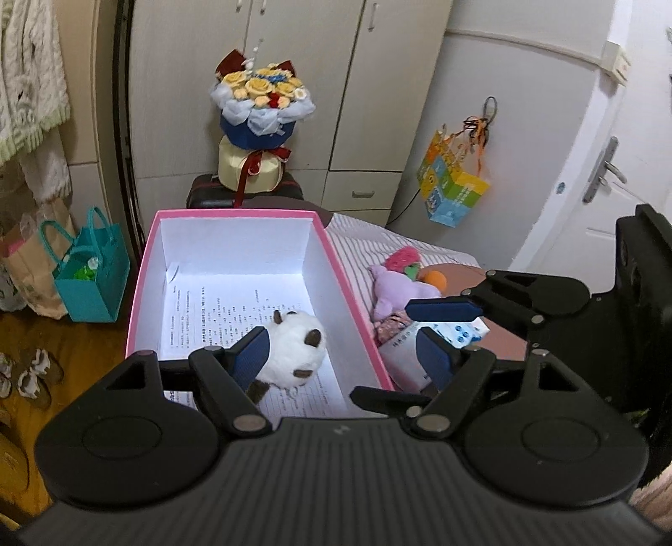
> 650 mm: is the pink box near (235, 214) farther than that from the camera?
No
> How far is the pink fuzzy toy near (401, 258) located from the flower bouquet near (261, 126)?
About 461 mm
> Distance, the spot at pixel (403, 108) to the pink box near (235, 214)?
About 963 mm
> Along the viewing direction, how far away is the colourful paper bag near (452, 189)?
About 860 mm
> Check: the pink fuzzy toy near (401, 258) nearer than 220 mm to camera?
No
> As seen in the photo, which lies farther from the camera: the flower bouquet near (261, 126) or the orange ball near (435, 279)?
The flower bouquet
